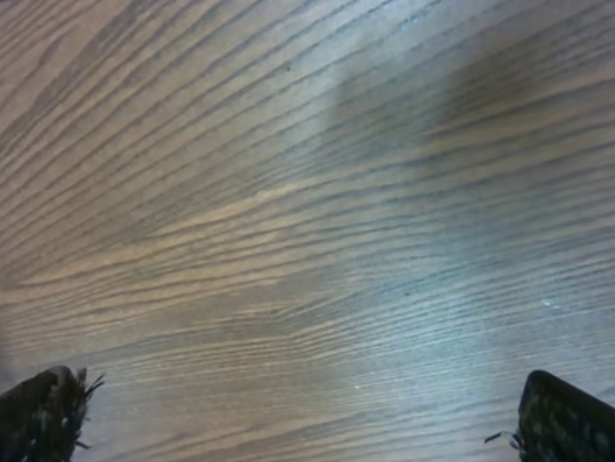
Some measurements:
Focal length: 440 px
Point (317, 337) is at a depth of 27.7 centimeters.
A string stretched from point (169, 126) to point (114, 334) would measure 17.5 centimeters.
Point (169, 126) lies at roughly 24.3 centimeters from the camera.
